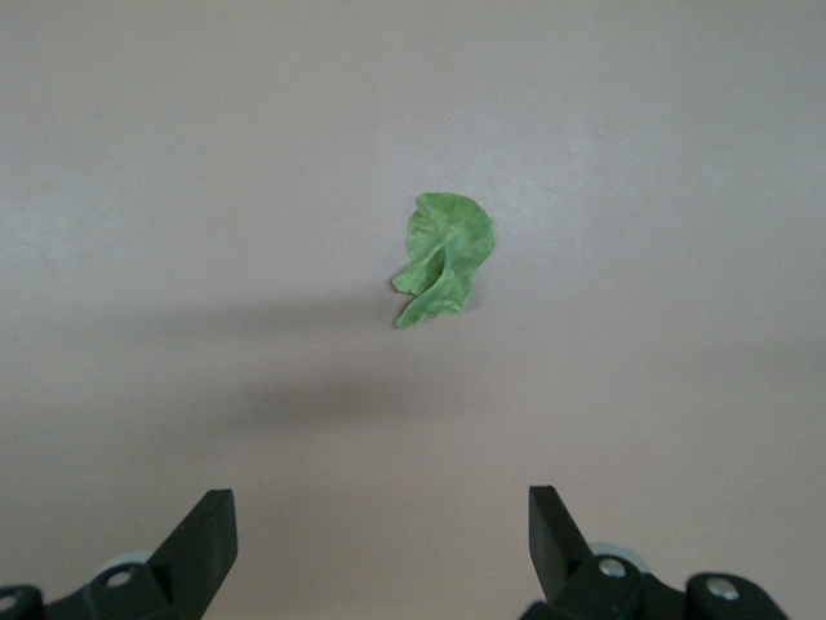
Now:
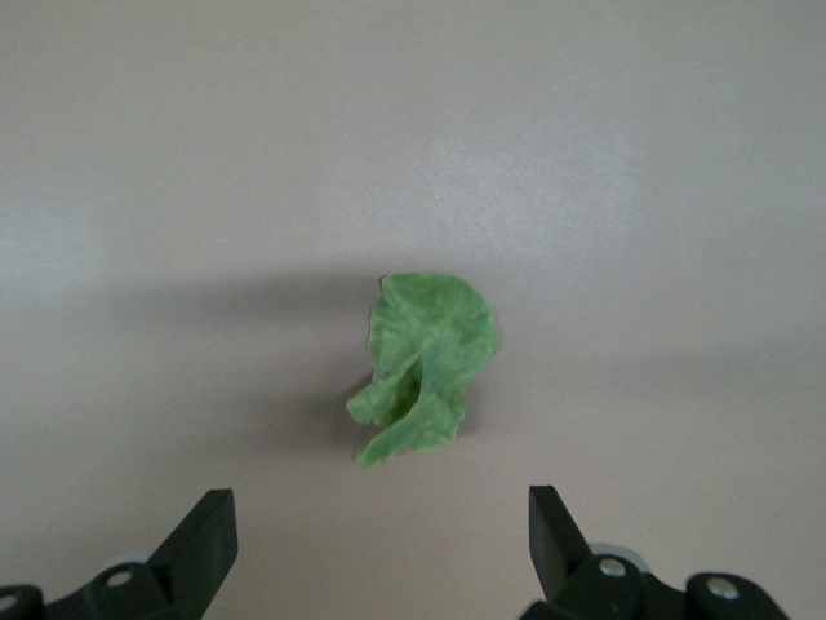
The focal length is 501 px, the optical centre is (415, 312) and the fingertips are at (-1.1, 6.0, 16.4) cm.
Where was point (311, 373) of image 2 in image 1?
[366, 262]
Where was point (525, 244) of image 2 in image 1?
[516, 176]
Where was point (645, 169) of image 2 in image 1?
[600, 126]
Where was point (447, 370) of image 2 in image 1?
[461, 257]
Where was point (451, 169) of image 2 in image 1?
[466, 123]
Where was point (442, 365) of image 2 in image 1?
[458, 252]
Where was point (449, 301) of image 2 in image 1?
[464, 211]
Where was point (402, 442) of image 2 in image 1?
[428, 307]
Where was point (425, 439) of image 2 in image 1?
[444, 306]
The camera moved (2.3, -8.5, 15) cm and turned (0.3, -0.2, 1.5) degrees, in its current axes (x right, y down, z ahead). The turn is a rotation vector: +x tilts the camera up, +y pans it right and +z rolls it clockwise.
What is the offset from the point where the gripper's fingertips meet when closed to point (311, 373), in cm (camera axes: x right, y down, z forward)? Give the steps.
Same point in image 1: (366, 262)
Lens distortion: small
With the camera's turn undone = (366, 262) rotated by (-0.3, 0.2, -1.5) degrees = (367, 266)
Shift in y = 266 − 373 = -107 px
Pixels from centre = 266 − 312 = -46 px
Depth = (focal length × move down − pixels from centre × move ahead) / shift = (501 × (-8.5) − (-46) × 15) / (-107) = (-4258.5 − (-690)) / (-107) = -3568.5 / (-107) = 33.4 cm
Right of the camera = (x − centre x) × depth / focal length = (311 − 415) × 33.4 / 501 = -6.9 cm
Down from the camera = (y − centre y) × depth / focal length = (373 − 312) × 33.4 / 501 = 4.1 cm
From the fingertips = (right, down, depth) − fingertips = (-6.9, 4.1, 33.4) − (-1.1, 6.0, 16.4) = (-5.8, -1.9, 17.0) cm
If I closed now, would that point be between the fingertips? no
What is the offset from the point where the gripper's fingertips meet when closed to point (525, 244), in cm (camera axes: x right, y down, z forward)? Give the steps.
Same point in image 1: (516, 176)
Lens distortion: small
With the camera's turn undone = (516, 176) rotated by (-0.3, 0.2, -1.5) degrees = (514, 176)
Shift in y = 176 − 244 = -68 px
Pixels from centre = 176 − 312 = -136 px
Depth = (focal length × move down − pixels from centre × move ahead) / shift = (501 × (-8.5) − (-136) × 15) / (-68) = (-4258.5 − (-2040)) / (-68) = -2218.5 / (-68) = 32.6 cm
Right of the camera = (x − centre x) × depth / focal length = (525 − 415) × 32.6 / 501 = 7.2 cm
Down from the camera = (y − centre y) × depth / focal length = (244 − 312) × 32.6 / 501 = -4.4 cm
From the fingertips = (right, down, depth) − fingertips = (7.2, -4.4, 32.6) − (-1.1, 6.0, 16.4) = (8.3, -10.4, 16.2) cm
If I closed now, would that point be between the fingertips? no
